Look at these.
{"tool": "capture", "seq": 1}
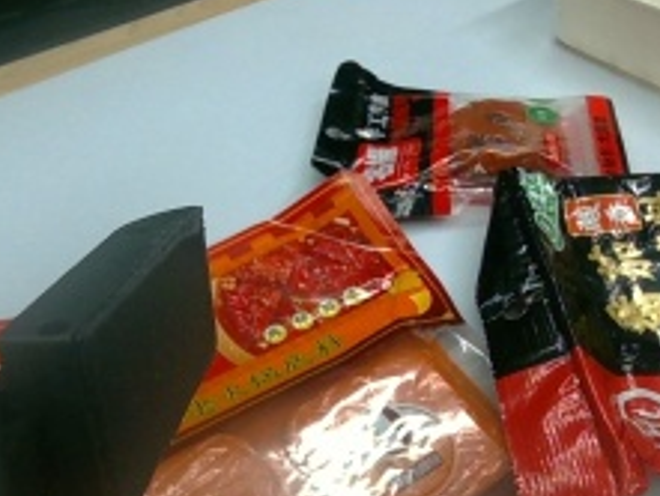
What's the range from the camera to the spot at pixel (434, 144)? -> I'd estimate 315 mm.
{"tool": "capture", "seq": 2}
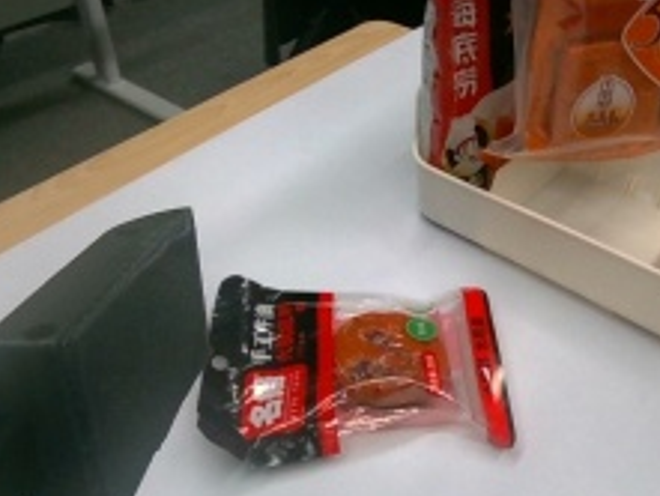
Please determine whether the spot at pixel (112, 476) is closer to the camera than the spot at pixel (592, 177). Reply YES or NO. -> YES
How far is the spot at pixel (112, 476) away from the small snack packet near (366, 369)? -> I'd say 254 mm.
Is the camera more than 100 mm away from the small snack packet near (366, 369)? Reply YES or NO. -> YES
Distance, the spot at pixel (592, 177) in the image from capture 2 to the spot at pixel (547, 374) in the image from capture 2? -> approx 194 mm
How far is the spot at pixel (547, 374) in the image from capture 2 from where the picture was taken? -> It's roughly 341 mm from the lens.
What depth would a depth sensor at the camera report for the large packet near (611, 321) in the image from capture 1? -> 234 mm.
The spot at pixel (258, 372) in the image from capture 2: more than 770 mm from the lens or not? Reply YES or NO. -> NO
